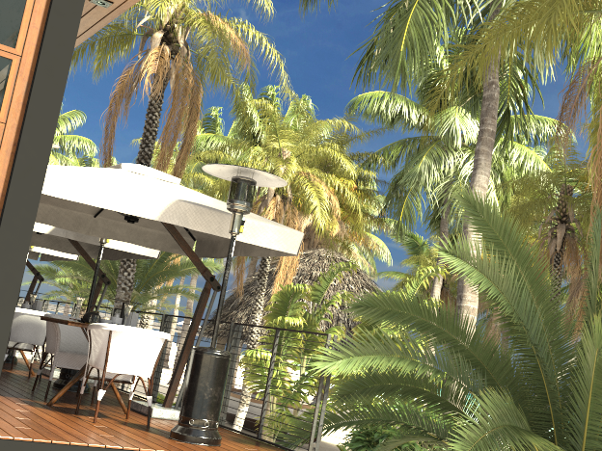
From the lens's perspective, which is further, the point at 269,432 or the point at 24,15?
the point at 269,432

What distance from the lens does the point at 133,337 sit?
6940mm

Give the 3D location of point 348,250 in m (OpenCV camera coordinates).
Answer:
(2.08, 1.07, 36.99)

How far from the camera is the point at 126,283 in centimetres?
2158

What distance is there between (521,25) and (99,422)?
6.95 meters

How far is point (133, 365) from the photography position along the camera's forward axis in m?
6.99

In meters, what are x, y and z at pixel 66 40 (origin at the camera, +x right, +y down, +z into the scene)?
(-1.52, -1.20, 5.63)

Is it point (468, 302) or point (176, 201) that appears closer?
point (176, 201)

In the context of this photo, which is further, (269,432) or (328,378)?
(269,432)

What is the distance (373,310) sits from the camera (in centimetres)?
831

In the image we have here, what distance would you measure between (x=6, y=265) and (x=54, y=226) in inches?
186

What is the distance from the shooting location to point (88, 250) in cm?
1262

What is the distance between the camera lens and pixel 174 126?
2118 centimetres

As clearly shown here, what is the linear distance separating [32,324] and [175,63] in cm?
1336

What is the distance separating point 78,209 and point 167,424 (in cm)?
269

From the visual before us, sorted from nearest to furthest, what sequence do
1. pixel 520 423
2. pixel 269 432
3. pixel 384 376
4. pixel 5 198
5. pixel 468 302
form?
pixel 5 198 < pixel 520 423 < pixel 384 376 < pixel 468 302 < pixel 269 432

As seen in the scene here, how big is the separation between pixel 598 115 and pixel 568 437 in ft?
21.2

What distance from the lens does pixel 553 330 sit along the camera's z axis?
25.0 ft

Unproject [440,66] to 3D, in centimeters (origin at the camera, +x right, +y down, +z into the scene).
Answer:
(519, -593, 3159)

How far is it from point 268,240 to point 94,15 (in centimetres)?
239

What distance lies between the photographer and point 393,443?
8.97 m

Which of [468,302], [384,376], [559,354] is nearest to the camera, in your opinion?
[559,354]

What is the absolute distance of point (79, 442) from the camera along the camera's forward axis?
5598 mm
